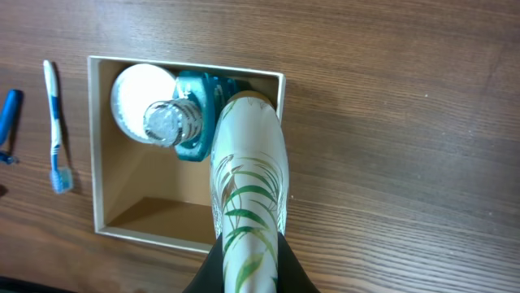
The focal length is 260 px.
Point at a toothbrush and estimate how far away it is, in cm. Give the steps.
Pixel: (62, 181)
Opposite edges: (43, 61), (63, 192)
Apparent size = √((63 − 43)² + (192 − 61)²) = 133 px
Real size ≈ 18.6 cm
Depth = focal length × real size / apparent size = 260 × 18.6 / 133 = 36.4 cm
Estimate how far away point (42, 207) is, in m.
0.411
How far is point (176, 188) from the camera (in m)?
0.374
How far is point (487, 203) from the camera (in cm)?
32.4
